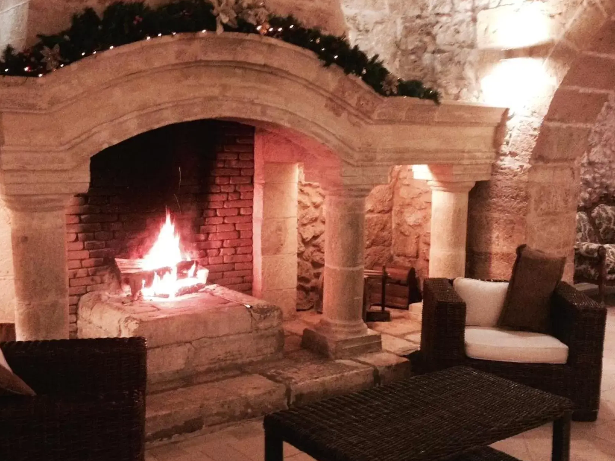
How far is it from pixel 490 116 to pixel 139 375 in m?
3.36

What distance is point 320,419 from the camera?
9.04 feet

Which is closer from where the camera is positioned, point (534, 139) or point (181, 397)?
point (181, 397)

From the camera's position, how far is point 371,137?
14.9ft

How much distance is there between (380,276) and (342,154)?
164cm

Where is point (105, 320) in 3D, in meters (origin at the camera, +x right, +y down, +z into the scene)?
(-1.22, 0.54, 4.22)

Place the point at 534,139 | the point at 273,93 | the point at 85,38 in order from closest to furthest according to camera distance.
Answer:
1. the point at 85,38
2. the point at 273,93
3. the point at 534,139

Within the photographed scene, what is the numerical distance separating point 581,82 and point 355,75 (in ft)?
6.19

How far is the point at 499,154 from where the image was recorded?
211 inches

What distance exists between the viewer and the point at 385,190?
6.39 m

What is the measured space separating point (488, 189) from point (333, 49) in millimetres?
1982

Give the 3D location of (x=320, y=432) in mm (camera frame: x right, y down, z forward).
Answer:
(48, 753, 2633)

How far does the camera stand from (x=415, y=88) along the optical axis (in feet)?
15.3

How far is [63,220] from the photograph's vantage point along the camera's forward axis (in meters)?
3.56

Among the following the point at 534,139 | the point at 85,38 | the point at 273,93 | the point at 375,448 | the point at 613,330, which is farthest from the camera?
the point at 613,330

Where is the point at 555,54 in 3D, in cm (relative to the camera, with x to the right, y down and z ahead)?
(172, -122, 496)

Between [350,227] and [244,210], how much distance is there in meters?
1.13

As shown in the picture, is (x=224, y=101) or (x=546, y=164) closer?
(x=224, y=101)

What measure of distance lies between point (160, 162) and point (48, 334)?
166 cm

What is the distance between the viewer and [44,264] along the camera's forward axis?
11.4ft

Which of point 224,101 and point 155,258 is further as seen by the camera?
point 155,258

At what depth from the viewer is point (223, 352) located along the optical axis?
13.9ft

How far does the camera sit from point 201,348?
13.6 feet
